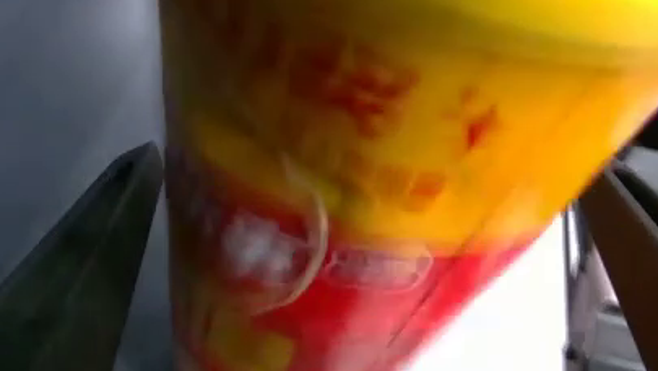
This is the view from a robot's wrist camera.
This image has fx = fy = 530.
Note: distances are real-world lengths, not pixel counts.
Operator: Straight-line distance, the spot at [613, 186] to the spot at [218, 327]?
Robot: 8.5 cm.
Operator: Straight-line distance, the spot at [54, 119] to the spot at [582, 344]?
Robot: 37.4 cm.
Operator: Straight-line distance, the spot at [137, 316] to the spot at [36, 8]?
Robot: 23.3 cm.
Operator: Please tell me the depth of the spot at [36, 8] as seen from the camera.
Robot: 34.6 cm.
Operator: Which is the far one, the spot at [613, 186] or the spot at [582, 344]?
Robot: The spot at [582, 344].
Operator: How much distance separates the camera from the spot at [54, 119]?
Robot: 29.0 cm.
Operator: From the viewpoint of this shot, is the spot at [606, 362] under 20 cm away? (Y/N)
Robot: N.
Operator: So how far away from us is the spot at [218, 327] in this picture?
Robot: 10.7 cm.
